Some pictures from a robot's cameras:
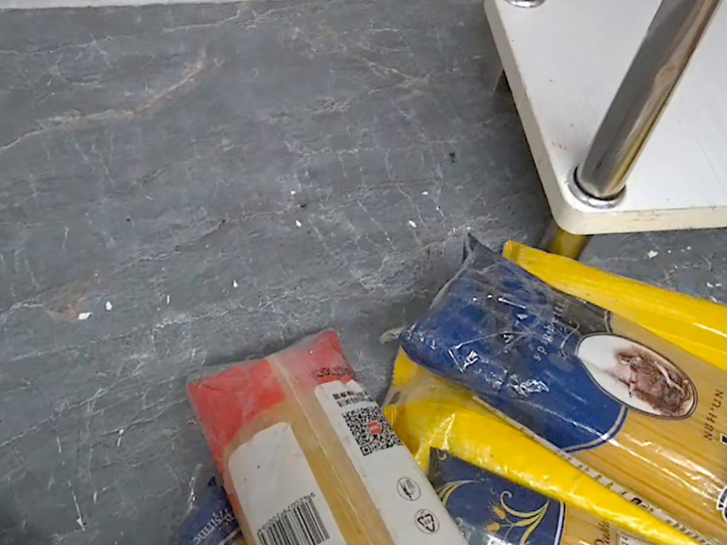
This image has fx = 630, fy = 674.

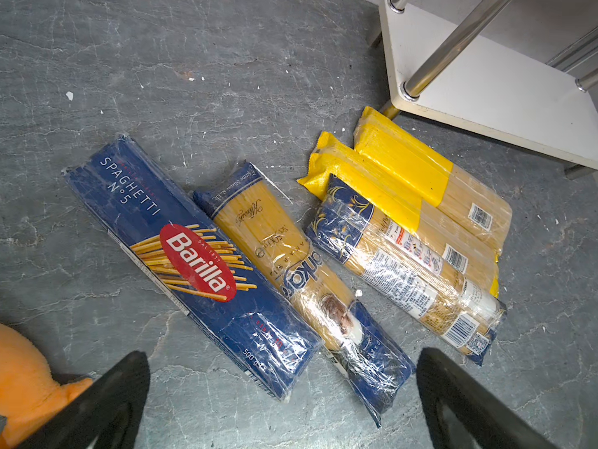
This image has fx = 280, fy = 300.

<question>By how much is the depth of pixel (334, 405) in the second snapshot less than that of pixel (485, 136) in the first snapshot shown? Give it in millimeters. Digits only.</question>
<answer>170</answer>
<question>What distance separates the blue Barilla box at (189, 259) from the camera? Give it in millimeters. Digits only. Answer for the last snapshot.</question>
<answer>235</answer>
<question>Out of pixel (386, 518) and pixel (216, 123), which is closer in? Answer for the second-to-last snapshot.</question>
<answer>pixel (386, 518)</answer>
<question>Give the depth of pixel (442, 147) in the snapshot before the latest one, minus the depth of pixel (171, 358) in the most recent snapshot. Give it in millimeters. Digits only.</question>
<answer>202</answer>
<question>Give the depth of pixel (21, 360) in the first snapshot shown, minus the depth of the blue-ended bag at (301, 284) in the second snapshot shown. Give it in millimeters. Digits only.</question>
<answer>52</answer>
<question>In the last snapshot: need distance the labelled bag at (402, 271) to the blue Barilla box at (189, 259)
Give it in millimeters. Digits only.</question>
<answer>235</answer>
